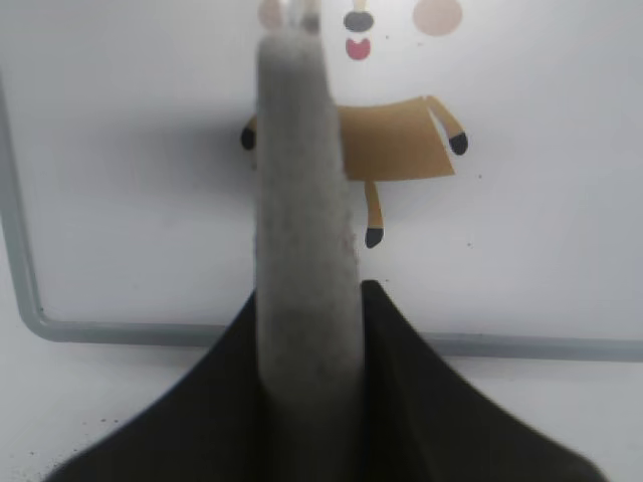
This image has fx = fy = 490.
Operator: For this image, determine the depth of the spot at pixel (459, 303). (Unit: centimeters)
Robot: about 16.5 cm
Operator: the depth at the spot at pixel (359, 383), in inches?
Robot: about 3.5 in
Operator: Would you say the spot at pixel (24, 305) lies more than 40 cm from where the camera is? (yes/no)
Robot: no
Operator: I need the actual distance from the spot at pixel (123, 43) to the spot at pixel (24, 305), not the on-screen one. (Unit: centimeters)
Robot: about 9.8 cm
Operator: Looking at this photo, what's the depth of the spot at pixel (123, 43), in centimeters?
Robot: about 14.3 cm
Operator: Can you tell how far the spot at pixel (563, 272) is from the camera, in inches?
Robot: about 6.3 in
